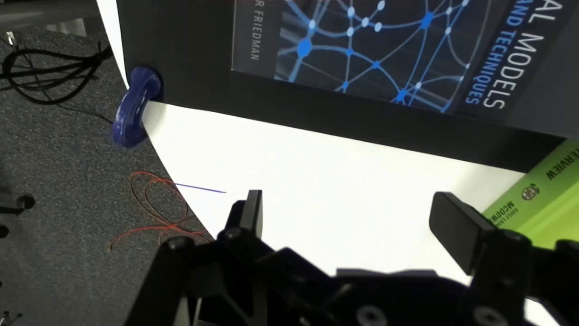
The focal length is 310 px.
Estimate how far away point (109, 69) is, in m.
1.111
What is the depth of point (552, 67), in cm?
16.6
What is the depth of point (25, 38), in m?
1.050
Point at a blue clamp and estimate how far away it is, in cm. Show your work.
Location: (133, 110)
Opposite edges: (124, 146), (152, 68)
Span in the image = √((152 − 124)² + (146 − 68)²) = 83 px
Actual span ≈ 8.7 cm
Depth = focal length × actual span ÷ span in the image = 310 × 8.7 ÷ 83 = 32.5 cm
